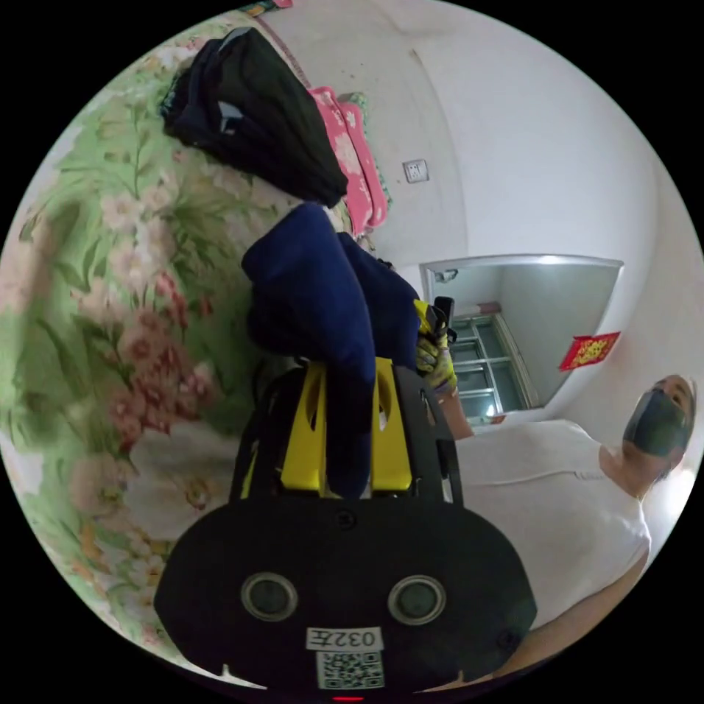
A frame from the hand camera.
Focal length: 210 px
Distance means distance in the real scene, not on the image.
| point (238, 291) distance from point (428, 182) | 89 centimeters |
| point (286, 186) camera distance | 22 centimeters |
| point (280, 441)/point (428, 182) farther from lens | Point (428, 182) |
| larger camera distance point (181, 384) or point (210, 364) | Point (210, 364) |
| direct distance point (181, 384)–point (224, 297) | 7 centimeters |
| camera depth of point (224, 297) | 13 centimeters |
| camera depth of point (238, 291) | 15 centimeters |
